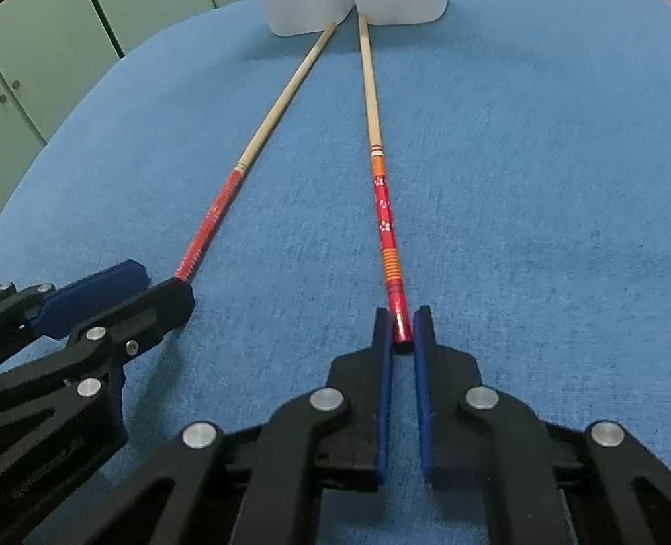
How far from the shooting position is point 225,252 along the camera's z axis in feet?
0.57

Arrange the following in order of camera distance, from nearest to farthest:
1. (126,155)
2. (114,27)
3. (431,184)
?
(431,184) → (126,155) → (114,27)

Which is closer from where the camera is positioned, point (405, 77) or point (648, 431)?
point (648, 431)

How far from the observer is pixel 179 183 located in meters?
0.21

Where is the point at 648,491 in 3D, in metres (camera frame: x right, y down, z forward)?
(0.051, 0.041, 0.047)

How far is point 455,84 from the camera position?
193 mm

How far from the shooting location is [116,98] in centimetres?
32.4

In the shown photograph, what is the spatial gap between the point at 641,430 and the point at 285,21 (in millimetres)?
324

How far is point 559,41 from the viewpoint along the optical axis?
0.640ft

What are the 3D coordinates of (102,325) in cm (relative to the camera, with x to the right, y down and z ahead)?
(-8.0, 2.0, 12.2)

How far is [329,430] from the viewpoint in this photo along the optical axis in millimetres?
76

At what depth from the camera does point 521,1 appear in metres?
0.23

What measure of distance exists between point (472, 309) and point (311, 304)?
0.06m

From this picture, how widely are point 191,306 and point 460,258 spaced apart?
10.7cm

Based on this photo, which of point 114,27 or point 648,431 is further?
point 114,27

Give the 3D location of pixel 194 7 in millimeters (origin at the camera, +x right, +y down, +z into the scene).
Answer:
(-627, -1044, 1335)

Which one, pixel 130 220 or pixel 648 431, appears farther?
pixel 130 220

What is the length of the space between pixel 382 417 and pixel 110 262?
0.18 m

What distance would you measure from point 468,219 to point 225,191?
0.11 metres

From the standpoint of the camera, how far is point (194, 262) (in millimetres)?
171

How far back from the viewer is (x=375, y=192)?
16.3cm

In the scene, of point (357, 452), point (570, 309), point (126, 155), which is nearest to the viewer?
point (357, 452)

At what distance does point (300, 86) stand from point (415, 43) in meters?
0.08
